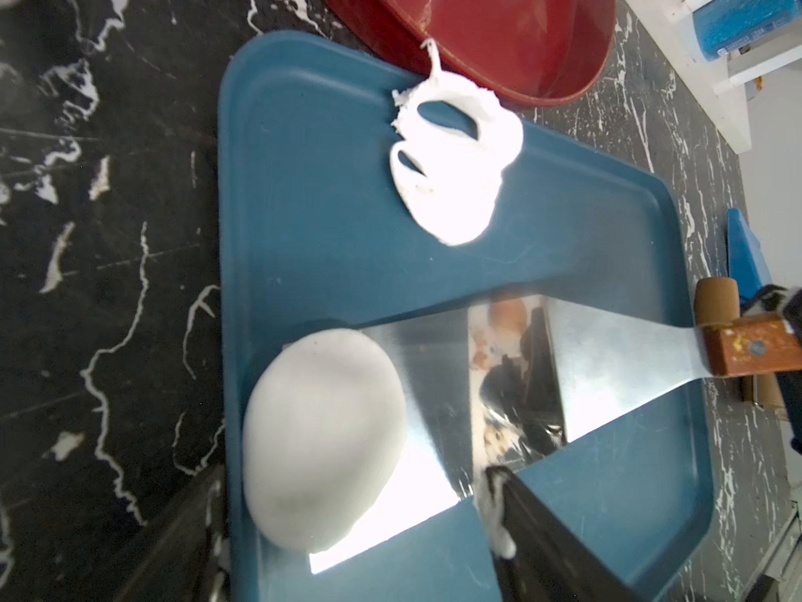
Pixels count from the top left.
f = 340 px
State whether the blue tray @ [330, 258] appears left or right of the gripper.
Left

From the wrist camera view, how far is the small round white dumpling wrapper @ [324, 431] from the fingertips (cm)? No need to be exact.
2 centimetres

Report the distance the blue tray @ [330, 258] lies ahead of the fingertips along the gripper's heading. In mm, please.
58 millimetres

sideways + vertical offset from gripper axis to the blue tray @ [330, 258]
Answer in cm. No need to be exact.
Left: 1 centimetre and up: 4 centimetres

